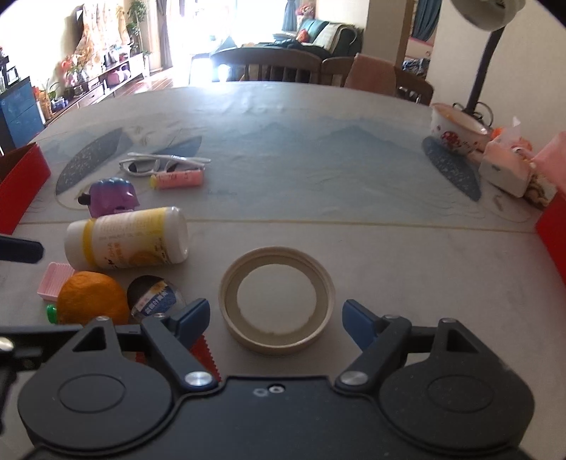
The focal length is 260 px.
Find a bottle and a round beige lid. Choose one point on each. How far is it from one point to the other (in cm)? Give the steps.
Bottle: pixel (150, 237), depth ≈ 17.5 cm
Round beige lid: pixel (276, 297), depth ≈ 16.5 cm
Offset in the image plane ≈ 9.9 cm
Depth offset = 17.5 - 16.5 = 1.0 cm
Total distance = √(offset in the image plane² + depth offset²) = √(9.9² + 1.0²) = 10.0 cm
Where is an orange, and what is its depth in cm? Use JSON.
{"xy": [89, 294], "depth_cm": 13.2}
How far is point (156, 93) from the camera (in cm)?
51.2
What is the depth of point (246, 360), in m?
0.161
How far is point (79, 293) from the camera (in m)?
0.129
